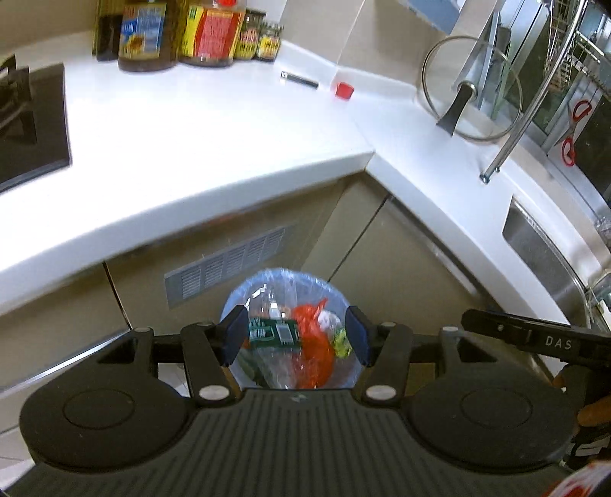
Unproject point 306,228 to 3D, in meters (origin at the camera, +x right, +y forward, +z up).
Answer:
(0.015, 0.502, 0.024)

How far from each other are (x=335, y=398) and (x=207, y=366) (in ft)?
0.12

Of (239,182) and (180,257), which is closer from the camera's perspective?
(239,182)

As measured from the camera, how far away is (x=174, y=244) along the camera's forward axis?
284 millimetres

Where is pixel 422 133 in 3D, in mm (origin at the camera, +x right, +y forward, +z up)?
(291, 582, 253)

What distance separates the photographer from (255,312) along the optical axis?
47.0 centimetres

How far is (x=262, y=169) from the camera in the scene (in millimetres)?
274

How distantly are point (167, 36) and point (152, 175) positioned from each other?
32.2cm

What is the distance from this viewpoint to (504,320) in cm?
17.2

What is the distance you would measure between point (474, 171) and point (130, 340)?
0.70 meters

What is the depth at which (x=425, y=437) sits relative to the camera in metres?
0.04

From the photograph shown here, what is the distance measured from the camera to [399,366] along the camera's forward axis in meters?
0.07

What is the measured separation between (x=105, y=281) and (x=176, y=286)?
0.11 meters

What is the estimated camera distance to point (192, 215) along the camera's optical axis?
240mm

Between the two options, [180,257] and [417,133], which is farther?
[417,133]

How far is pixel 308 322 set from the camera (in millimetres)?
462

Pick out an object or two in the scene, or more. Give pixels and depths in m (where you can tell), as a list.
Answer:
- stove (27, 126)
- green-labelled plastic bottle (273, 333): 0.410 m
- green wrapper (341, 340)
- white L-shaped counter (191, 126): 0.292 m
- round trash bin (267, 281): 0.487 m
- orange plastic bag (315, 344): 0.436 m

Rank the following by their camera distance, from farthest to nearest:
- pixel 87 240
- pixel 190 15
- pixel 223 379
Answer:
pixel 190 15
pixel 87 240
pixel 223 379
